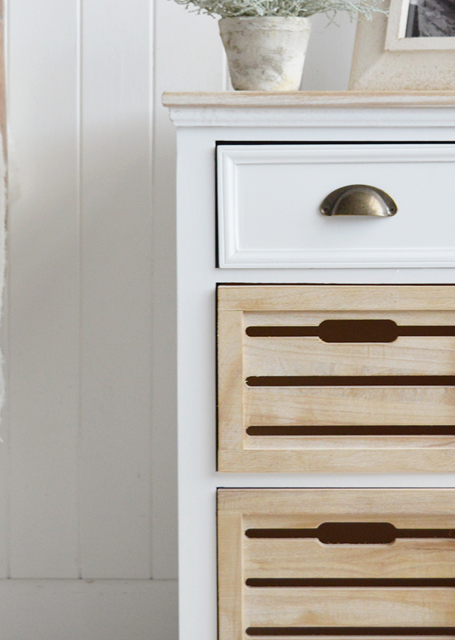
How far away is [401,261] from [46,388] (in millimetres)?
651

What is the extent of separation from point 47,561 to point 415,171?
867mm

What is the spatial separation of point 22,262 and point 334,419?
0.59 meters

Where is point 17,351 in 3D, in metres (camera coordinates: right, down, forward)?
(-0.32, 0.05, 1.62)

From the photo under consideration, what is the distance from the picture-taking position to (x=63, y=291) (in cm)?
160

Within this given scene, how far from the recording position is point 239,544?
1.31 meters

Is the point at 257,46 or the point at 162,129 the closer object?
the point at 257,46

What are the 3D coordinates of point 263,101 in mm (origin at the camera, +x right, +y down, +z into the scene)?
(43, -263, 1204)

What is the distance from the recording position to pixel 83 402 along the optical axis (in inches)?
63.8

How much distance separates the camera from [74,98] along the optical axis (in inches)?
61.0

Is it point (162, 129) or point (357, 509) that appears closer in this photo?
point (357, 509)

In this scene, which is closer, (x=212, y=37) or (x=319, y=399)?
(x=319, y=399)

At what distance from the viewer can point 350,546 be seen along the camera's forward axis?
51.3 inches

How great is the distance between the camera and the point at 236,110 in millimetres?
1219

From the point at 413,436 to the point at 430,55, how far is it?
53 centimetres

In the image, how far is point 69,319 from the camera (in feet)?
5.26

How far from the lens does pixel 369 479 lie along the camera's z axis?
4.21 feet

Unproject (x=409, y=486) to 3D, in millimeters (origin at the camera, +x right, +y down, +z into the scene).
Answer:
(226, 204, 1280)

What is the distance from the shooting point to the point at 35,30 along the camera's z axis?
5.05ft

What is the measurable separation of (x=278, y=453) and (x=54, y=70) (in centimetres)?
69

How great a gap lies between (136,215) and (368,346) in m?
0.48
